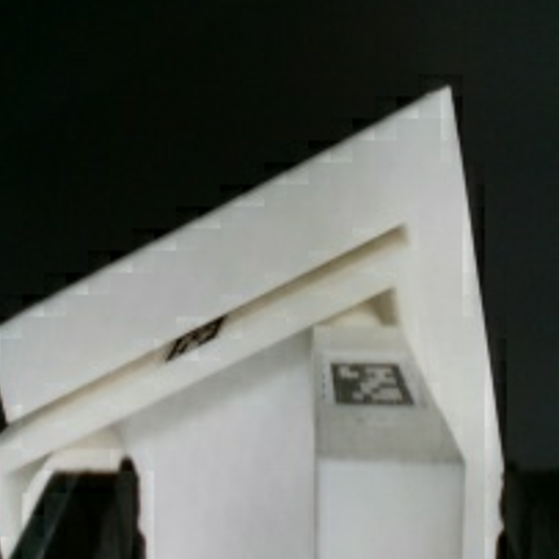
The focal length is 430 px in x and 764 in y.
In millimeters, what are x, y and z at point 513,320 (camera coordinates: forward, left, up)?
(173, -94, -9)

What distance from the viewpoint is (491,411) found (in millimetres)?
150

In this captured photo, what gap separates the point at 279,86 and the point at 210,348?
6.4 centimetres

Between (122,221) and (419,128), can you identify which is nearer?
(419,128)

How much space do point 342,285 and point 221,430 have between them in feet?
0.23

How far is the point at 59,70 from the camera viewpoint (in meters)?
0.18

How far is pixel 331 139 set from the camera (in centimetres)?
17.1

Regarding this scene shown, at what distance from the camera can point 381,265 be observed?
146 millimetres

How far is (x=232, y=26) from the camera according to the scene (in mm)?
170

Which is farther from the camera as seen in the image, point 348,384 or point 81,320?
point 81,320

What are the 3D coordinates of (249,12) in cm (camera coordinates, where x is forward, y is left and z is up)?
(16.9, 1.2, 5.8)

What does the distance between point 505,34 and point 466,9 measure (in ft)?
0.05

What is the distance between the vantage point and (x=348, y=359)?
0.13m

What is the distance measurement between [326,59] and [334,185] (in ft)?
0.13

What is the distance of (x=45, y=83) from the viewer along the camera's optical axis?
0.18 m

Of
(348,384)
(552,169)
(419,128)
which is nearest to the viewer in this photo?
(348,384)

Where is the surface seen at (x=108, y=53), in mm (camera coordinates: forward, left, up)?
(174, 68, 50)

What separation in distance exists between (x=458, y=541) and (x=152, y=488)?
0.443 feet

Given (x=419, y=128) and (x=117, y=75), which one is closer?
(x=419, y=128)

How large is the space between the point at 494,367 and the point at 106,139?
16.6 centimetres

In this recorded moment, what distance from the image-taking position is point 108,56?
174mm

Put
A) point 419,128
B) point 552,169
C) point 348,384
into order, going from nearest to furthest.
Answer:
point 348,384 → point 419,128 → point 552,169

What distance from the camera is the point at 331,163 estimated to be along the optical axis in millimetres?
143
